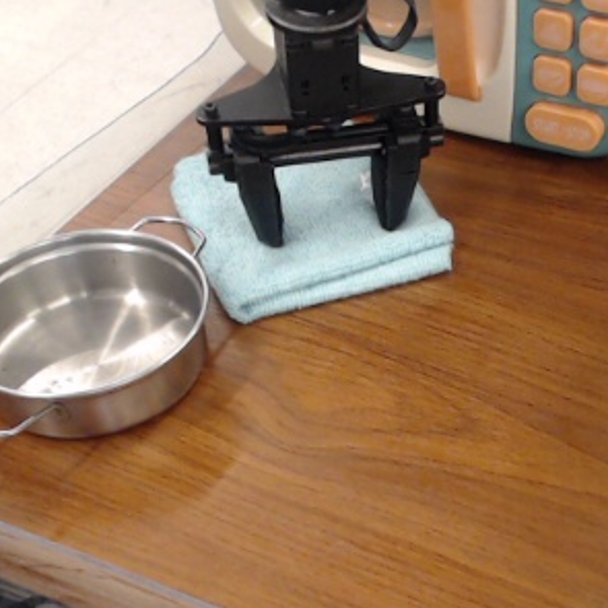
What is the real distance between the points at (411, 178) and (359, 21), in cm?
8.1
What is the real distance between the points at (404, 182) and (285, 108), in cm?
6.2
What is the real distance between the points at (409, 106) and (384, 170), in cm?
3.1
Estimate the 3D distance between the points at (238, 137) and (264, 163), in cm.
1.5
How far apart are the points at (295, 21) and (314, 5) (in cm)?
0.9
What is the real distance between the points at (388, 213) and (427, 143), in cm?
3.7
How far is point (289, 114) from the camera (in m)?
0.51
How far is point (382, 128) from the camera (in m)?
0.54
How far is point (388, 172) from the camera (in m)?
0.54
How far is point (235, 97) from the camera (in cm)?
51.7
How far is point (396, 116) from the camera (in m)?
0.53
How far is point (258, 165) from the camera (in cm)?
51.9
